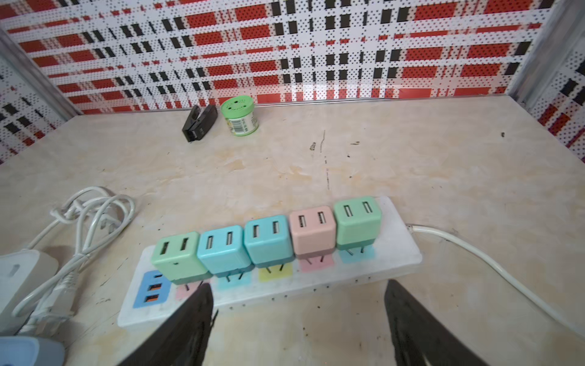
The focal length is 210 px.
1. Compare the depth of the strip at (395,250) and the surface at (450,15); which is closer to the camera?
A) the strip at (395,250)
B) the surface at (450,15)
A
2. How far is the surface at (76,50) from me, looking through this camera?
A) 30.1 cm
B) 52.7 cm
B
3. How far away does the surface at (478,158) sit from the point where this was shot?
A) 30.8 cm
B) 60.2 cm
A
